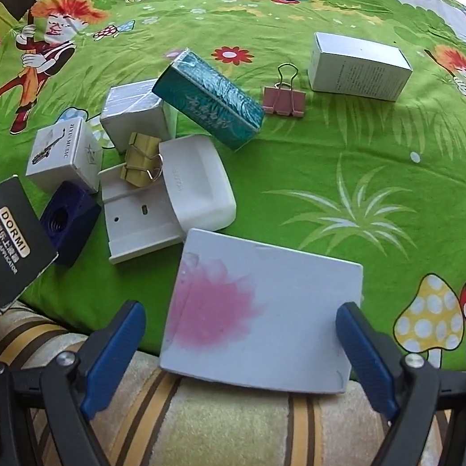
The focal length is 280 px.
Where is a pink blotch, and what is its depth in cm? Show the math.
Location: (212, 307)
Opposite edges: (172, 297), (256, 317)
Apparent size = sqrt((256 - 172)**2 + (317 - 297)**2) = 86 px
Physical size ~ 3.9 cm
Depth = focal length * physical size / apparent size = 280 * 3.9 / 86 = 12.7 cm
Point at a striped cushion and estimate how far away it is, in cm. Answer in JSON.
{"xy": [215, 440], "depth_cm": 8.4}
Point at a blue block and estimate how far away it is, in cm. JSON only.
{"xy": [70, 222], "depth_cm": 14.4}
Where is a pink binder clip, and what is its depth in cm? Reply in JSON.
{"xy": [284, 99], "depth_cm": 19.1}
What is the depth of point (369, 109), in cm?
20.0
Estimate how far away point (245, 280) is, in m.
0.123
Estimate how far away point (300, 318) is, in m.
0.116
